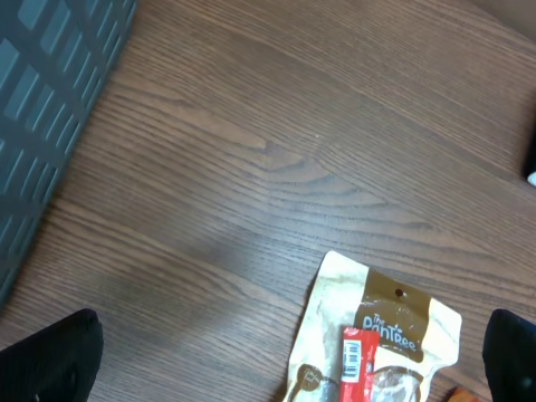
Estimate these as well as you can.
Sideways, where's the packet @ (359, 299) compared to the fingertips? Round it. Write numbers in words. Right six centimetres.
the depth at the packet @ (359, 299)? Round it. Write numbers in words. Thirty-two centimetres.
